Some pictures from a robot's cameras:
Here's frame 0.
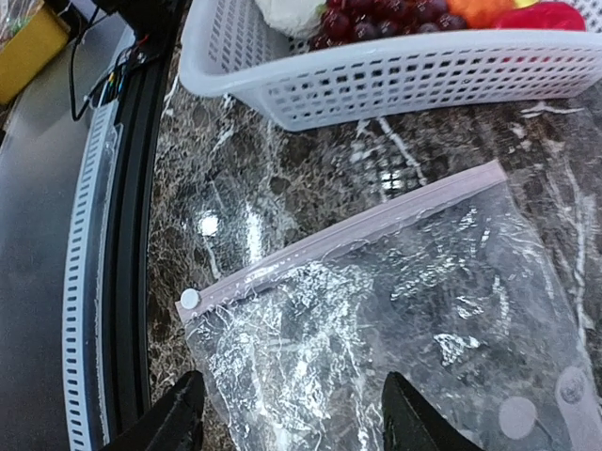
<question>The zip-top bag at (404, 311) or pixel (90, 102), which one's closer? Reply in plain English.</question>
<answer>Comparing pixel (90, 102) with the zip-top bag at (404, 311), the nearer to the camera is the zip-top bag at (404, 311).</answer>
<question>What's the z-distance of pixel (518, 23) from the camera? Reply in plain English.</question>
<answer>The camera sees pixel (518, 23) at a depth of 6.6 inches.</answer>
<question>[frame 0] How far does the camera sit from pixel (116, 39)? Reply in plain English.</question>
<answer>Measured from the camera, pixel (116, 39) is 17.6 inches away.</answer>
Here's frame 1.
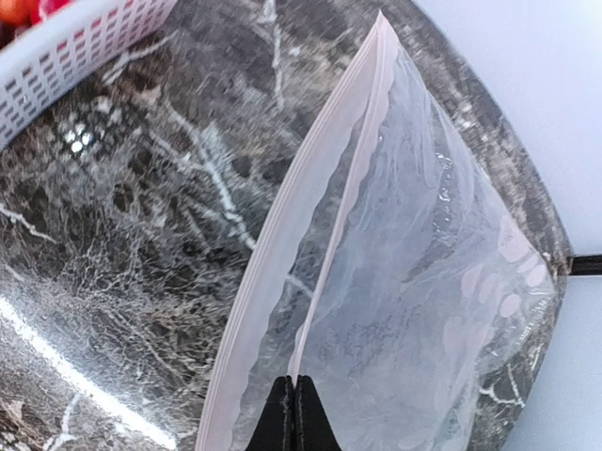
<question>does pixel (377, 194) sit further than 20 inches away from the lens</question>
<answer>no</answer>
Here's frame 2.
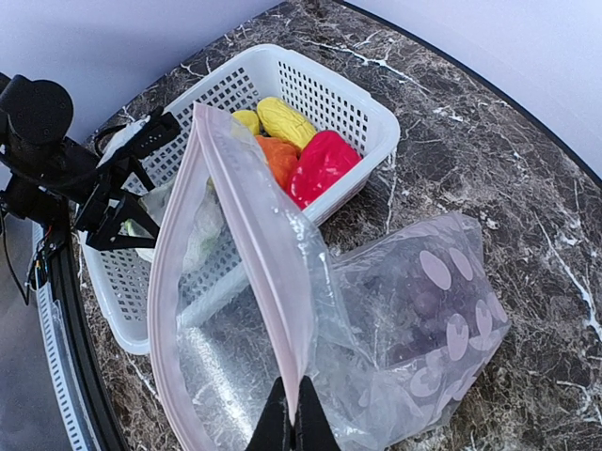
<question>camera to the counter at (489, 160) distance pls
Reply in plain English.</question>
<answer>The counter at (489, 160) has a depth from the camera of 13.6 inches.</answer>
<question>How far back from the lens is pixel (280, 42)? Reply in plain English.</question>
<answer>The depth of pixel (280, 42) is 21.8 inches.</answer>
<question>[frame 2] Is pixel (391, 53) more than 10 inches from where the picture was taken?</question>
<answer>yes</answer>
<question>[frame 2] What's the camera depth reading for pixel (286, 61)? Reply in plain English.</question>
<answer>Looking through the camera, pixel (286, 61) is about 14.7 inches away.</answer>
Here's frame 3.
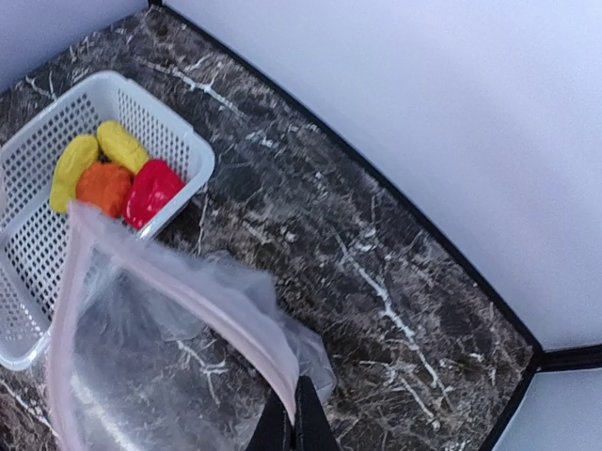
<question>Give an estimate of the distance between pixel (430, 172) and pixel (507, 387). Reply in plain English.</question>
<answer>Measured in 3D, the distance from pixel (430, 172) to pixel (507, 387) is 14.8 inches.</answer>
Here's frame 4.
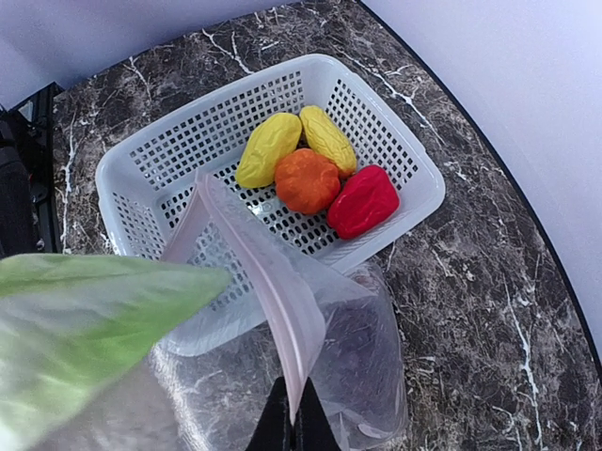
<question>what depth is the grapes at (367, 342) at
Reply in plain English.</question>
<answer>The photo places the grapes at (367, 342) at a depth of 14.3 inches.</answer>
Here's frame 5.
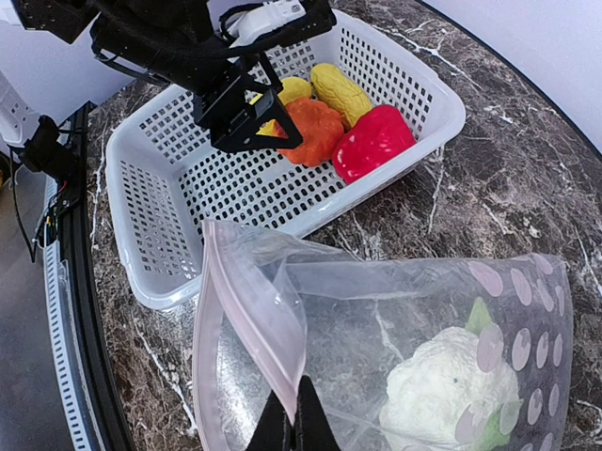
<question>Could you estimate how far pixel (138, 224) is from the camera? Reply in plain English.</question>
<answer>Seen from the camera, pixel (138, 224) lies at a depth of 12.3 inches.</answer>
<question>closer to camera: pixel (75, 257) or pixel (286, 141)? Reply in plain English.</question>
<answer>Between pixel (75, 257) and pixel (286, 141), the one more in the foreground is pixel (286, 141).</answer>
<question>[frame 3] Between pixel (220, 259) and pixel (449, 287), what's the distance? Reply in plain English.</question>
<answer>The 3D distance between pixel (220, 259) and pixel (449, 287) comes to 13.4 inches.</answer>
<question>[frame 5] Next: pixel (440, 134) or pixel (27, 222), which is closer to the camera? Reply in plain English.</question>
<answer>Between pixel (440, 134) and pixel (27, 222), the lens is nearest to pixel (440, 134).</answer>
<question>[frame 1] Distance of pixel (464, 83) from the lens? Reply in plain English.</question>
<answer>The depth of pixel (464, 83) is 13.3 inches.</answer>
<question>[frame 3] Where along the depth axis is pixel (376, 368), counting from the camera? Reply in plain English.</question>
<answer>From where the picture was taken, pixel (376, 368) is about 15.3 inches away.</answer>
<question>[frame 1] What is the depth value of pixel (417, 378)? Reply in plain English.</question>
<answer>The photo places pixel (417, 378) at a depth of 10.3 inches.</answer>
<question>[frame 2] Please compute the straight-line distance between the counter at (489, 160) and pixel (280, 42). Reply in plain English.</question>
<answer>Measured point to point, the counter at (489, 160) and pixel (280, 42) are 17.1 inches apart.</answer>
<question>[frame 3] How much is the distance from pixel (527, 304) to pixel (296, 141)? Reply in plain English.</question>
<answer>The distance from pixel (527, 304) to pixel (296, 141) is 18.6 inches.</answer>
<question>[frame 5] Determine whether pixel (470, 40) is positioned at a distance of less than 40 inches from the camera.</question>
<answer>yes</answer>
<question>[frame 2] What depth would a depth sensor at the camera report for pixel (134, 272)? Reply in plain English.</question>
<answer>The camera depth at pixel (134, 272) is 13.8 inches.</answer>
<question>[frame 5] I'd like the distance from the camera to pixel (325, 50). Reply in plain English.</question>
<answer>The distance between the lens and pixel (325, 50) is 15.3 inches.</answer>
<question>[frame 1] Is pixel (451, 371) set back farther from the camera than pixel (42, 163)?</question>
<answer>yes</answer>
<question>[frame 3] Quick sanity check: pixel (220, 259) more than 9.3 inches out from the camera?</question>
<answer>yes</answer>
